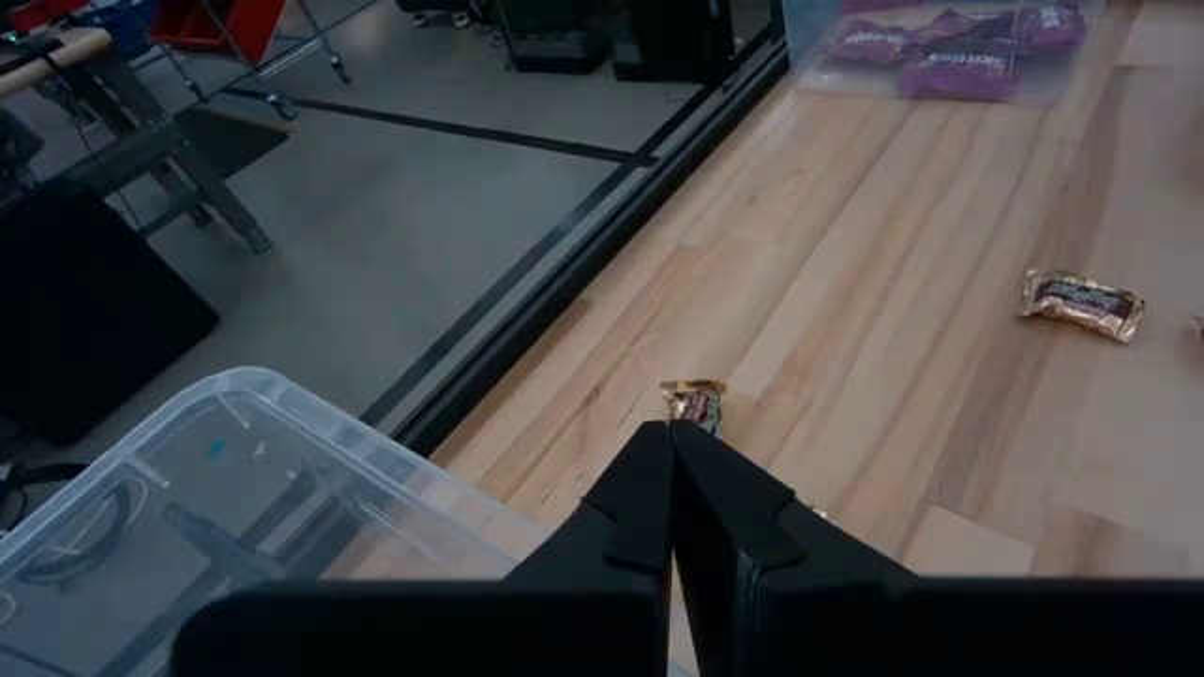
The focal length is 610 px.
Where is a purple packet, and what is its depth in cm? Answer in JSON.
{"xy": [875, 44], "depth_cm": 48.5}
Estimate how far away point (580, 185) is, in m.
2.146
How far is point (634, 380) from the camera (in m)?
0.372
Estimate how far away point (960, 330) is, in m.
0.336
